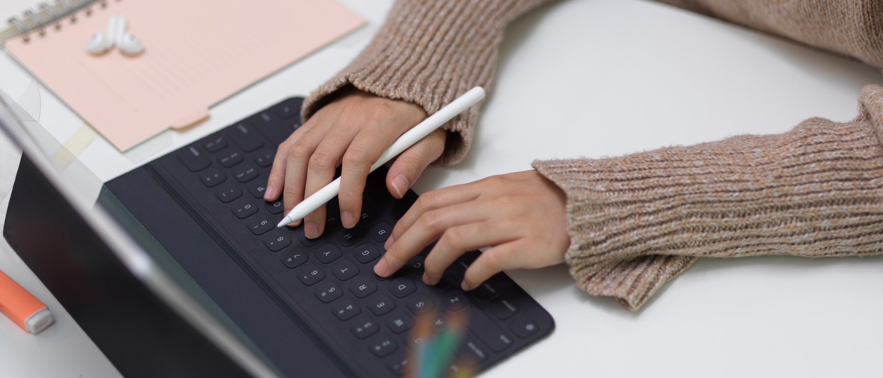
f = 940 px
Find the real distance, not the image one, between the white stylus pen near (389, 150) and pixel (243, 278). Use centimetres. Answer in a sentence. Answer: The 3D distance between the white stylus pen near (389, 150) and pixel (243, 278) comes to 12.2 centimetres.
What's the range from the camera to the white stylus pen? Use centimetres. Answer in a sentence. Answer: The image puts the white stylus pen at a depth of 58.6 centimetres.
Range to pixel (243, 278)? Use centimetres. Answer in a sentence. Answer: By my estimate, pixel (243, 278) is 53.2 centimetres from the camera.
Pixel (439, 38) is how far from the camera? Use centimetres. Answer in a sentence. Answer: Pixel (439, 38) sits 65.7 centimetres from the camera.
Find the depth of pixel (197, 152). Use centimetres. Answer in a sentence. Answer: In this image, the depth of pixel (197, 152) is roughly 60.6 centimetres.
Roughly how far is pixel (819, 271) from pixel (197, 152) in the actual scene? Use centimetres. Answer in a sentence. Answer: The distance of pixel (819, 271) from pixel (197, 152) is about 38.9 centimetres.
